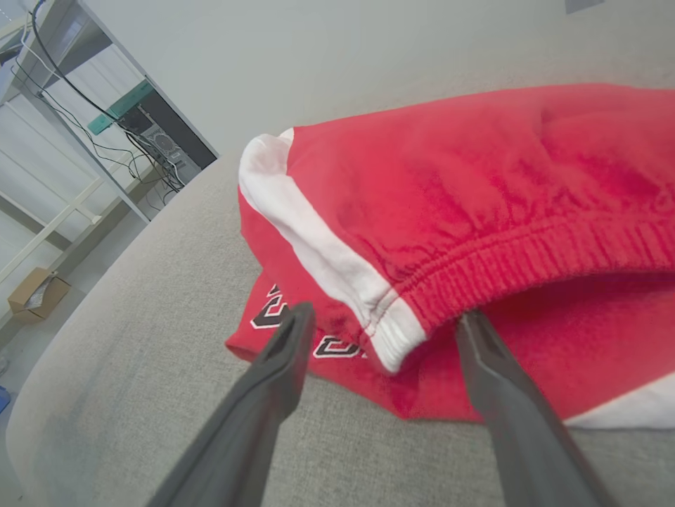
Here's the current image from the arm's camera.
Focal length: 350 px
(1) what depth is point <642, 26> at
[millimetres] Just the number.
Solution: 215
(2) What's the range from the camera to point <47, 196>? [millimetres] Just the number.
Solution: 2404
(3) Is point <112, 459> less than 90 millimetres out from the lens? Answer yes or no.
Solution: no
(4) what is distance of point <391, 429> to the camera
[millimetres] Just the number.
Solution: 122
